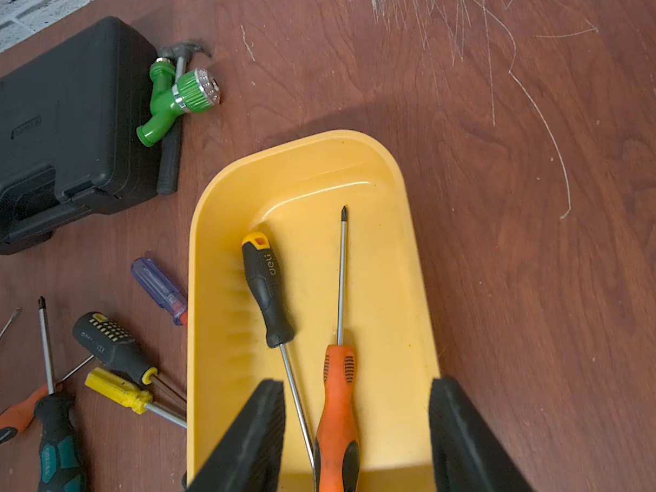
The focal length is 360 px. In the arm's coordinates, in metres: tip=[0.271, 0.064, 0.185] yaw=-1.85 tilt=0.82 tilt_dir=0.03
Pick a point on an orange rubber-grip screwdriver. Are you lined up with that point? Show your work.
Orange rubber-grip screwdriver: pixel (336, 414)
Spot straight below the gripper: (426, 358)
Error right in the image ≈ -0.073 m
Error up in the image ≈ -0.041 m
Image right, in the arm's axes = (cos(yaw), sin(yaw)) = (cos(-1.85), sin(-1.85)) = (-0.276, -0.961)
Image up, in the arm's axes = (-sin(yaw), cos(yaw)) = (0.961, -0.276)
Move = error right * image right + error up * image up = -0.073 * (-0.276, -0.961) + (-0.041) * (0.961, -0.276) = (-0.019, 0.081) m
Goal = tip + move = (0.271, 0.064) + (-0.019, 0.081) = (0.252, 0.145) m
Distance to move = sqrt((-0.019)^2 + 0.081^2) = 0.083 m
Lined up (within 0.02 m)? 0.083 >= 0.02, so no
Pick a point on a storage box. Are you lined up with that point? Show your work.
Storage box: pixel (205, 268)
Spot straight below the gripper: (426, 358)
Error right in the image ≈ -0.164 m
Error up in the image ≈ 0.053 m
Image right, in the arm's axes = (cos(yaw), sin(yaw)) = (cos(-1.85), sin(-1.85)) = (-0.276, -0.961)
Image up, in the arm's axes = (-sin(yaw), cos(yaw)) = (0.961, -0.276)
Move = error right * image right + error up * image up = -0.164 * (-0.276, -0.961) + 0.053 * (0.961, -0.276) = (0.096, 0.143) m
Goal = tip + move = (0.271, 0.064) + (0.096, 0.143) = (0.367, 0.207) m
Distance to move = sqrt(0.096^2 + 0.143^2) = 0.172 m
Lined up (within 0.02 m)? 0.172 >= 0.02, so no
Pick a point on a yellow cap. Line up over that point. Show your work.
Yellow cap: pixel (255, 241)
Spot straight below the gripper: (426, 358)
Error right in the image ≈ -0.145 m
Error up in the image ≈ 0.076 m
Image right, in the arm's axes = (cos(yaw), sin(yaw)) = (cos(-1.85), sin(-1.85)) = (-0.276, -0.961)
Image up, in the arm's axes = (-sin(yaw), cos(yaw)) = (0.961, -0.276)
Move = error right * image right + error up * image up = -0.145 * (-0.276, -0.961) + 0.076 * (0.961, -0.276) = (0.113, 0.118) m
Goal = tip + move = (0.271, 0.064) + (0.113, 0.118) = (0.384, 0.182) m
Distance to move = sqrt(0.113^2 + 0.118^2) = 0.163 m
Already lined up (within 0.02 m)? 0.163 >= 0.02, so no
